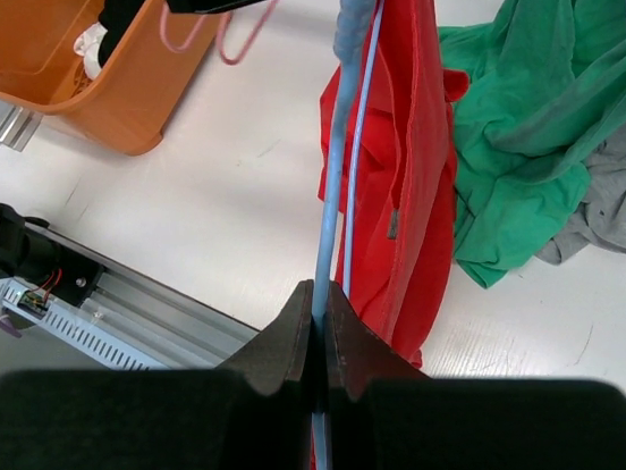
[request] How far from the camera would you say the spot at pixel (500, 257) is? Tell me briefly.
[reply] Depth: 48.4 cm.
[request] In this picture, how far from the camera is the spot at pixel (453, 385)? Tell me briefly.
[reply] The depth is 3.3 cm.
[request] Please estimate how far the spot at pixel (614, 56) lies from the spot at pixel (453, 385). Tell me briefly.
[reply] Estimated: 29.9 cm.
